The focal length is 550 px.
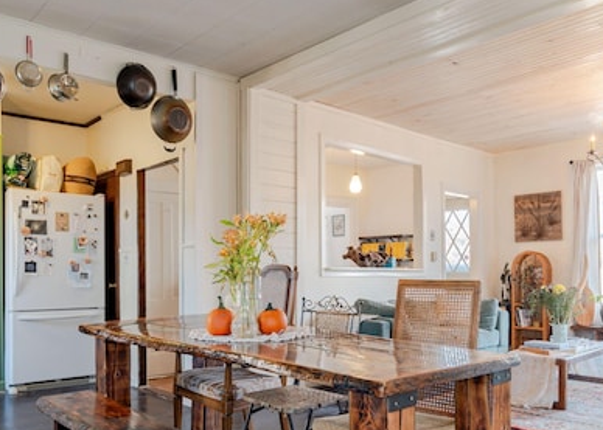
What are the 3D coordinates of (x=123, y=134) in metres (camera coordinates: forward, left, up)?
(5.40, 1.72, 0.77)

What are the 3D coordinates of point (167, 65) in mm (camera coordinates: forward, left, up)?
(4313, 1026, 1124)

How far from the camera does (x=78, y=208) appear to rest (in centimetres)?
514

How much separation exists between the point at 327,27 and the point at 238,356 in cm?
268

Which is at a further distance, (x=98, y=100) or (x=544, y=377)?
(x=98, y=100)

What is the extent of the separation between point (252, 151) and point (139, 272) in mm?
1662

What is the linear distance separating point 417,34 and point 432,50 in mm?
221

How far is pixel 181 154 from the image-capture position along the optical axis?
4.51 meters

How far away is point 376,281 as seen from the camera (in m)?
5.91

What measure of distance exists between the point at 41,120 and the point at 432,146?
436 cm

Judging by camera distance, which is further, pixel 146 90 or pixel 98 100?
pixel 98 100

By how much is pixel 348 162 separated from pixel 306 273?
11.4 ft

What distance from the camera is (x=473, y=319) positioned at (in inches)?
86.2

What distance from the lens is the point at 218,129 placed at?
4.54 meters

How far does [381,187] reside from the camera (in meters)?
8.56

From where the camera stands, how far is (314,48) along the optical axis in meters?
4.10

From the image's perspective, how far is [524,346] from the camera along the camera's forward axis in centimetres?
456

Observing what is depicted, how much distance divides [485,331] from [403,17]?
10.2 feet

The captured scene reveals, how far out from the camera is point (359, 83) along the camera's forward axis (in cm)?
433

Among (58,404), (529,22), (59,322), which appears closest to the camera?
(58,404)

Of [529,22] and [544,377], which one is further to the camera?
[544,377]

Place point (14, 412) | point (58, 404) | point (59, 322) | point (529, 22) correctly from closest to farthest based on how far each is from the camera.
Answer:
point (58, 404)
point (529, 22)
point (14, 412)
point (59, 322)

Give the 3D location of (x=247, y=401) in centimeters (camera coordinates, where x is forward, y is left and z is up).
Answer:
(268, 27, -94)
